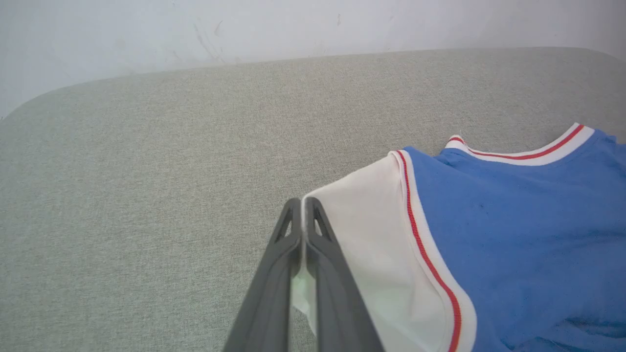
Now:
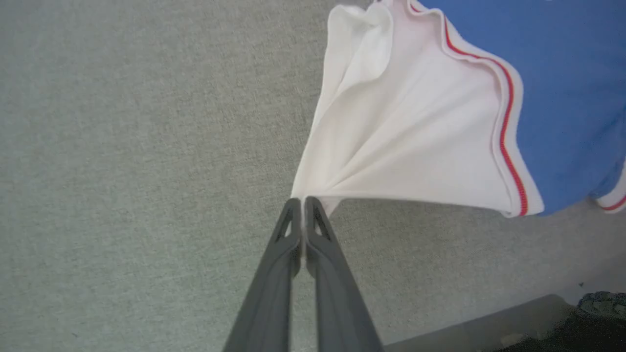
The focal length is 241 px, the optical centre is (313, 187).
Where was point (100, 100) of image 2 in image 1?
[59, 307]
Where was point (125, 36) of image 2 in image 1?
[95, 244]
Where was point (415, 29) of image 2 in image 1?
hidden
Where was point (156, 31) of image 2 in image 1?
[120, 243]
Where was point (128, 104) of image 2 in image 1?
[80, 316]
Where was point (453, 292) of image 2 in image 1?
out of view
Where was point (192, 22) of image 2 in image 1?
[152, 238]
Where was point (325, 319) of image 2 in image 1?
on the gripper
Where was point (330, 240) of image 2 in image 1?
on the gripper
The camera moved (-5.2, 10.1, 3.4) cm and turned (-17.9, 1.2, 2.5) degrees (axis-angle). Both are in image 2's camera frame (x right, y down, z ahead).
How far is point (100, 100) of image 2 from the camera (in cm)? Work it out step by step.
Same point in image 1: (59, 307)
Lens distortion: too large to triangulate
Depth by eye ≈ 15.2 cm
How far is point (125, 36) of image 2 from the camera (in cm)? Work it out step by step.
Same point in image 1: (95, 244)
Lens distortion: too large to triangulate
Depth by eye ≈ 16.1 cm
